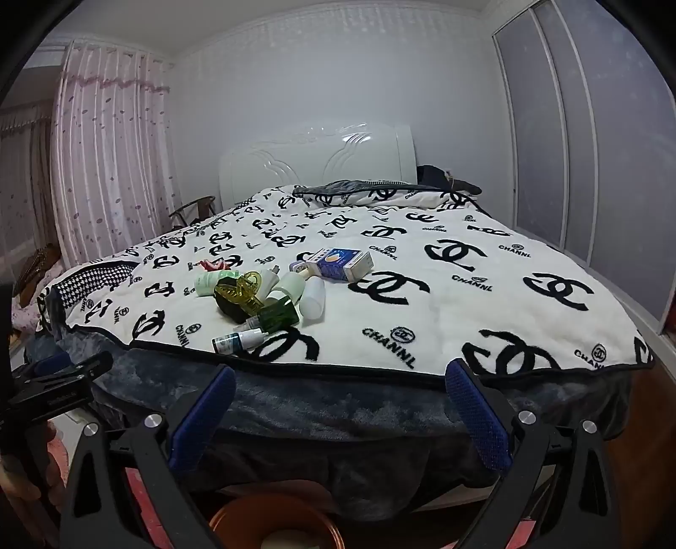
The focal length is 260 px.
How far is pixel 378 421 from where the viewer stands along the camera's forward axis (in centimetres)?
21.0

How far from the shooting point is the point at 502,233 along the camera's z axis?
50.5cm

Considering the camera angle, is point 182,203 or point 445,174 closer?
point 445,174

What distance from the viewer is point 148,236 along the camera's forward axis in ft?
5.79

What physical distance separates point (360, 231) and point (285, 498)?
0.63 m

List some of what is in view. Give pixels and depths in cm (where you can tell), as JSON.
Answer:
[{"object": "green bottle", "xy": [277, 316], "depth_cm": 32.0}, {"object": "small dropper bottle", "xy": [239, 339], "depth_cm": 29.1}, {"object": "white bottle", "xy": [314, 298], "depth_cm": 32.0}, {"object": "orange bin", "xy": [273, 526]}]

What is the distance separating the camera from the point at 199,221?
7.887 feet

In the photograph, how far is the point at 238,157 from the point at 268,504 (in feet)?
8.29

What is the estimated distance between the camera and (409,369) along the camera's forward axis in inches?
9.40

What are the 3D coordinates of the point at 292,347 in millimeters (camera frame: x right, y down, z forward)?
(-55, 61, 284)

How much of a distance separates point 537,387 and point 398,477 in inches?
7.13

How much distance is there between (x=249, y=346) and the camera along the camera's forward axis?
0.29 metres

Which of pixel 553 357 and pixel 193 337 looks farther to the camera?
pixel 193 337

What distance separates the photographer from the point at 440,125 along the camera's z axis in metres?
1.87

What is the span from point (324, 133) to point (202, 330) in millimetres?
2181

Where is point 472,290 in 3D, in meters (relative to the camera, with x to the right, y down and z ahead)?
(0.184, -0.003, 0.329)

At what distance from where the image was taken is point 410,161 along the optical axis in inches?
76.09

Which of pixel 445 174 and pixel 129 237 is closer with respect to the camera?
pixel 129 237
